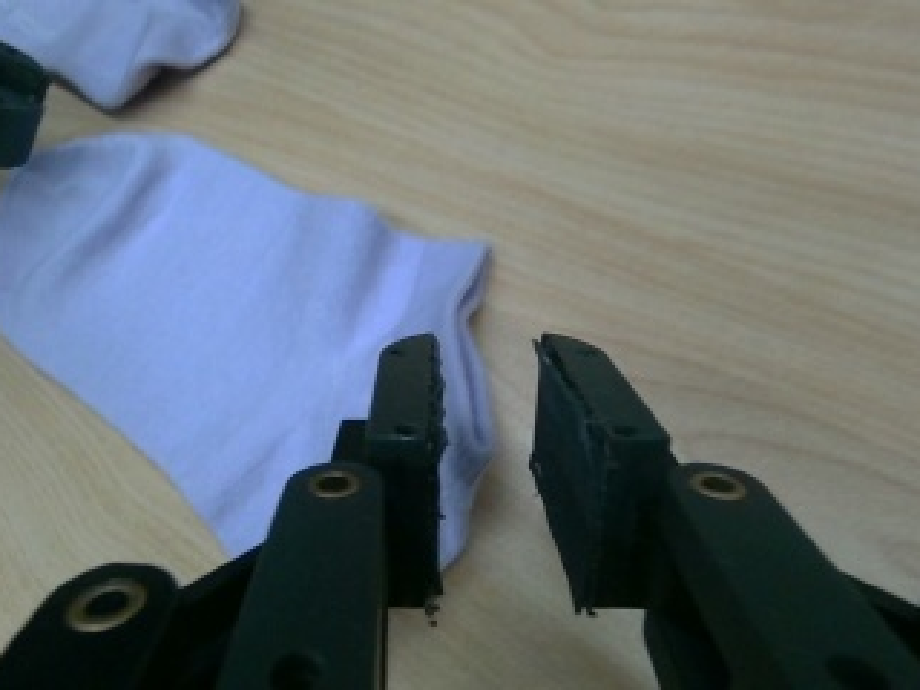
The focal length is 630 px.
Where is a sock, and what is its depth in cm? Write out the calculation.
Pixel: (208, 294)
Edge pixels: (186, 496), (296, 190)
Span in the image = √((296 - 186)² + (496 - 190)²) = 325 px
True span ≈ 8.8 cm
Depth = focal length · true span / span in the image = 630 · 8.8 / 325 = 17.1 cm
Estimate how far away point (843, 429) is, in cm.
12.4
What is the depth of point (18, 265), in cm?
19.1
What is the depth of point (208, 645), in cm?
6.1
